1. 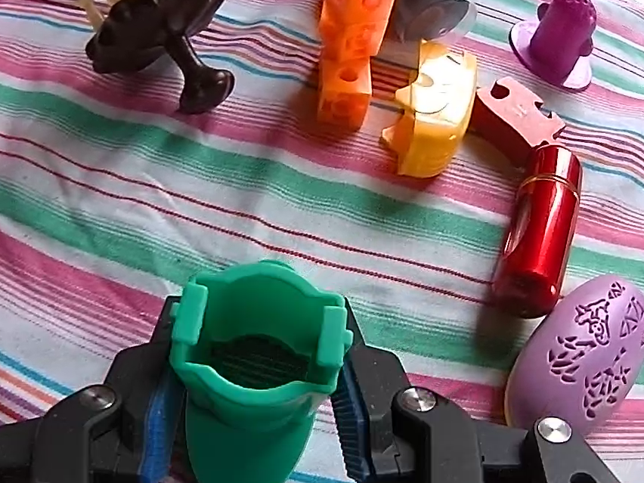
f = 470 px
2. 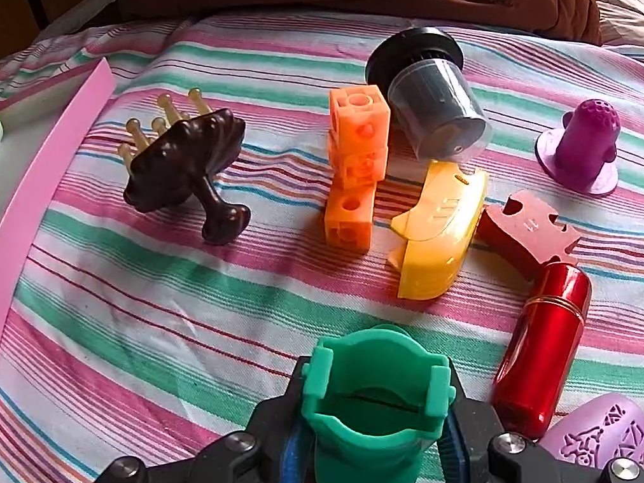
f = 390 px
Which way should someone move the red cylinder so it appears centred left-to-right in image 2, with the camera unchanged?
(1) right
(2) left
(2)
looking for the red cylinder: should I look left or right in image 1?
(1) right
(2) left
(1)
